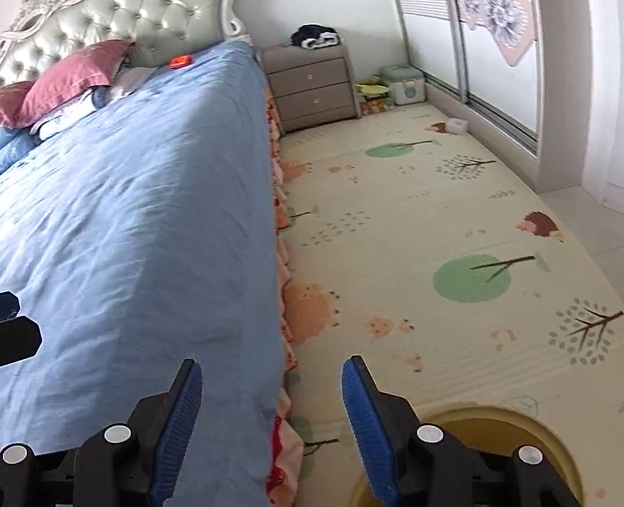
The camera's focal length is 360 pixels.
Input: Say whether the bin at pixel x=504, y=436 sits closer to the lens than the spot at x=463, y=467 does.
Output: no
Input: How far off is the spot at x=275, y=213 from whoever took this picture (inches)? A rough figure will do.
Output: 33
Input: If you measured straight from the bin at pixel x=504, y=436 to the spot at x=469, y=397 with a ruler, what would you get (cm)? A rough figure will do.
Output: 28
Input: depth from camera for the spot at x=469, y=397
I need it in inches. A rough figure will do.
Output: 25
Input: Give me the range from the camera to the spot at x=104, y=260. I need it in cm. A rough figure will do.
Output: 31
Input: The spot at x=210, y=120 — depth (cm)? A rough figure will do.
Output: 64
